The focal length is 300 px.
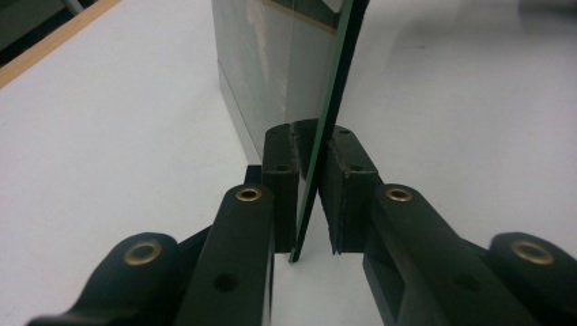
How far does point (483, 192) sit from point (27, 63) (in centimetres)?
48.4

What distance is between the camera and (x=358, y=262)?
6.03 inches

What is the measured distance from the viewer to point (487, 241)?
0.151 meters

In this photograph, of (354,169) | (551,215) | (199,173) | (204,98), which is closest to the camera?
(354,169)

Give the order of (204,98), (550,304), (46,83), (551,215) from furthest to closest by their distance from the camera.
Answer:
(46,83) → (204,98) → (551,215) → (550,304)

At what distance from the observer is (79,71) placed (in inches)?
11.79

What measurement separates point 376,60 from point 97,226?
239 mm

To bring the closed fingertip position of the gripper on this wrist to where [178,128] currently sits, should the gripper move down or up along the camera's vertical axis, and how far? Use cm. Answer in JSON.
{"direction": "up", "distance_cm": 2.3}

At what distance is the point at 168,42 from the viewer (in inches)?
12.16

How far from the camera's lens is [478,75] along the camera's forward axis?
0.711 ft

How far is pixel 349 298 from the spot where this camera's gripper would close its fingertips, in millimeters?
83

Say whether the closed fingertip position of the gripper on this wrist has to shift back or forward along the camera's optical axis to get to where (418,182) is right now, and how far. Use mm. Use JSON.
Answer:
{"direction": "forward", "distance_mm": 67}

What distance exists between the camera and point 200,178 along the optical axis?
199 mm

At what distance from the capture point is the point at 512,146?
0.588 feet

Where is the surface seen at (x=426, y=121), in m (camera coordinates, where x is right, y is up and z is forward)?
(0.094, 0.028, 0.200)

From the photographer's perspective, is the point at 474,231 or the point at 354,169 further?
the point at 474,231

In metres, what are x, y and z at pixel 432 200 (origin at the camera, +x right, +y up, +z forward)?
(0.081, -0.021, 0.167)

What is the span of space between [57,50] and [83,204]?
0.236 meters

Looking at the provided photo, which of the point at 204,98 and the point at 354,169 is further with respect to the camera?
the point at 204,98

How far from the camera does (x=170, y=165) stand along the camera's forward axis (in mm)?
210

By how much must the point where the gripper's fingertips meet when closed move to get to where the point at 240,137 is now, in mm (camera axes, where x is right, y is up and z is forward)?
(-40, 14, 108)

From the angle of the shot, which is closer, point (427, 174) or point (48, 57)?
point (427, 174)

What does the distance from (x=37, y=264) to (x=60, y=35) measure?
1.155 feet

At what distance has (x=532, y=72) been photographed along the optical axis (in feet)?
0.690

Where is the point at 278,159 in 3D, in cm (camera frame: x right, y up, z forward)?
(-0.3, 0.1, 9.0)

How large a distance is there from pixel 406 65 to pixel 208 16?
0.733 ft
